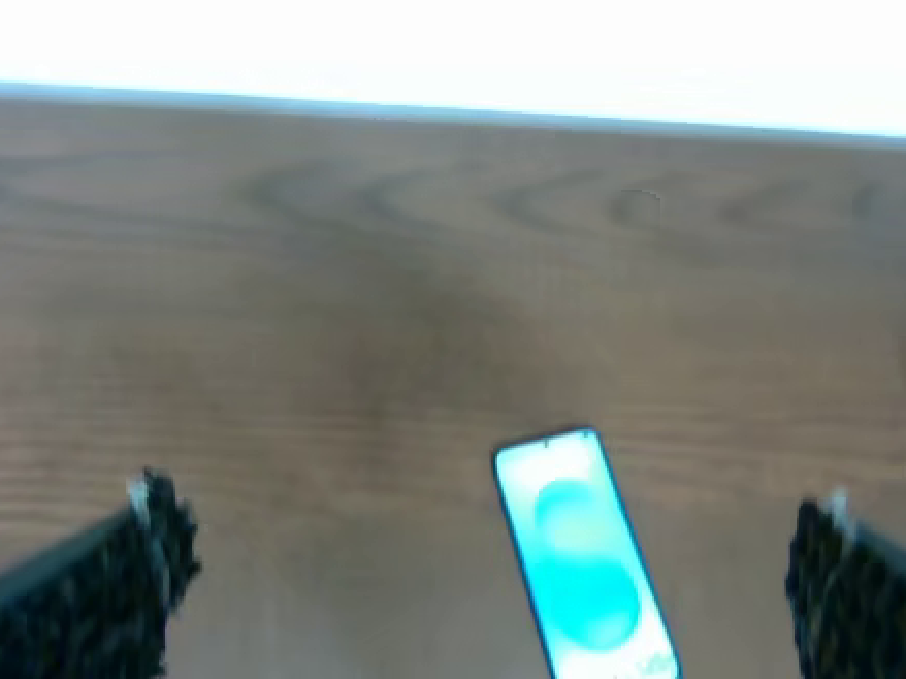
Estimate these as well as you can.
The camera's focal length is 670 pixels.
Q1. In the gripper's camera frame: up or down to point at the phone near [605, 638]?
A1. down

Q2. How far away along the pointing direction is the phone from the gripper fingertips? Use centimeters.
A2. 19.1

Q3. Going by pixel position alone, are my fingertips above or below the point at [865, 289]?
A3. below

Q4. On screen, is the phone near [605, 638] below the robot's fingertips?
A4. yes

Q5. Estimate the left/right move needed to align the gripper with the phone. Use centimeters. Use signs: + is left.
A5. -6.4

